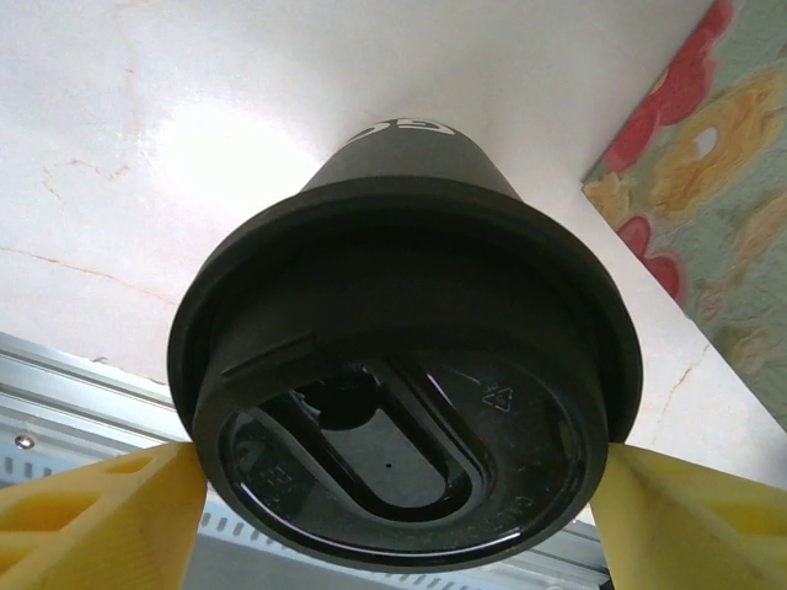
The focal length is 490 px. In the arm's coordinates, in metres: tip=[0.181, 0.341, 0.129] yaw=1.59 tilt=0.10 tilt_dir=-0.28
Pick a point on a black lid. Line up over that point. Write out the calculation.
Black lid: at (406, 407)
Going straight down, the gripper lands at: (398, 467)
Offset right in the image ≈ 0.001 m
Offset up in the image ≈ 0.025 m
Image right, in the arm's axes = (cos(yaw), sin(yaw)) = (cos(1.59), sin(1.59)) = (-0.019, 1.000)
Image up, in the arm's axes = (-sin(yaw), cos(yaw)) = (-1.000, -0.019)
Move = offset right · image right + offset up · image up = 0.001 · (-0.019, 1.000) + 0.025 · (-1.000, -0.019) = (-0.025, 0.001) m
New position = tip + move = (0.181, 0.341) + (-0.025, 0.001) = (0.156, 0.342) m
Length of the move = √((-0.025)² + 0.001²) = 0.025 m
Already lined up (within 0.02 m)? 0.025 ≥ 0.02, so no
